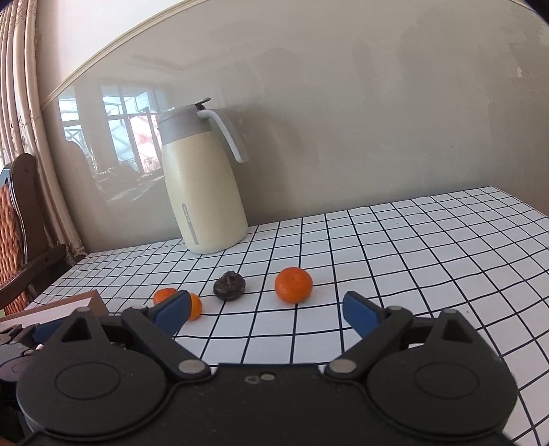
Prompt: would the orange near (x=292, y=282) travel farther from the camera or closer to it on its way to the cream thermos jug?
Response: farther

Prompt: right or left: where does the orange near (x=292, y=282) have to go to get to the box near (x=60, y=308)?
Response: left

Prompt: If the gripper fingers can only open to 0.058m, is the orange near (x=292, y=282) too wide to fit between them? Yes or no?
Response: no

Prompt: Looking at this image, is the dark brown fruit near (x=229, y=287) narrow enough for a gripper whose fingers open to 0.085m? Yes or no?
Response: yes

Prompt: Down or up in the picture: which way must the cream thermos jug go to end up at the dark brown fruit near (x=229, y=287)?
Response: down

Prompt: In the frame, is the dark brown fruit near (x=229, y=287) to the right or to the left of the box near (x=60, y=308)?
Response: right

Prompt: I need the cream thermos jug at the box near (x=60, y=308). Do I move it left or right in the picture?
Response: left

